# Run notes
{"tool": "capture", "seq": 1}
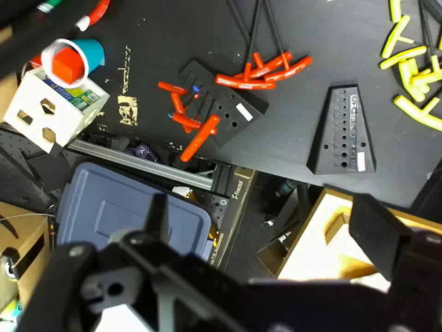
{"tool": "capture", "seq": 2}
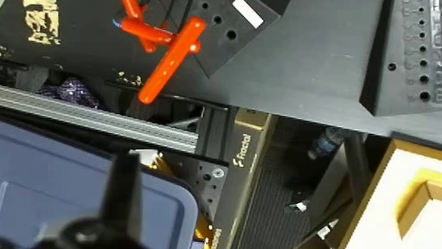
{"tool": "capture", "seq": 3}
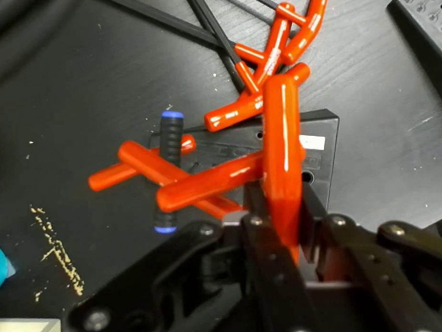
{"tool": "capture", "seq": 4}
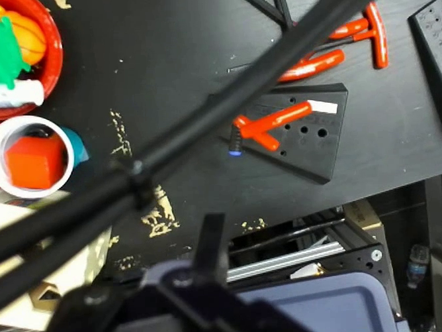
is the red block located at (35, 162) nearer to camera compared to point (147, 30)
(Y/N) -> Y
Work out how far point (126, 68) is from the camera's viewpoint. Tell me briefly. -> 71 centimeters, roughly.
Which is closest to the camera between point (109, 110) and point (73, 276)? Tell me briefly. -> Closer: point (73, 276)
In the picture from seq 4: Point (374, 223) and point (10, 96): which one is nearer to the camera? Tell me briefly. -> That would be point (10, 96).
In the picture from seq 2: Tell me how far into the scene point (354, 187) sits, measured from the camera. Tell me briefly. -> Looks like 145 centimeters.
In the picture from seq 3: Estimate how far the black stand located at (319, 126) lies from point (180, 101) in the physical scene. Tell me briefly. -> About 15 centimeters apart.
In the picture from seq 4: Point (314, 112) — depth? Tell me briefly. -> The camera is 69 centimeters from point (314, 112).
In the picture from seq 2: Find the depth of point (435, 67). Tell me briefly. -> I'd estimate 76 centimeters.
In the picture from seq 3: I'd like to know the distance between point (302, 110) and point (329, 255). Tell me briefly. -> That's roughly 30 centimeters.
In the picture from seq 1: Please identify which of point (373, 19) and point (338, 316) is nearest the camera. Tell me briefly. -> It looks like point (338, 316) is nearer.
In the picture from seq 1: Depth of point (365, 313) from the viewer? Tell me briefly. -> The depth is 9 centimeters.
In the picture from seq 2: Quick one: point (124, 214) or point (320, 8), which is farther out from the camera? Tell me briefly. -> Point (320, 8) is the farther one.
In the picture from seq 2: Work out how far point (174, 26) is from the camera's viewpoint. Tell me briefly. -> About 77 centimeters from the camera.
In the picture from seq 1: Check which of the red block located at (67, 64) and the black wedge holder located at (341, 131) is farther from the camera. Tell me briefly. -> The black wedge holder is further.
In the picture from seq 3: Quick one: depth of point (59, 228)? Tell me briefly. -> 39 centimeters or so.
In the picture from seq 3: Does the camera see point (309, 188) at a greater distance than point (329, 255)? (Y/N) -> Y
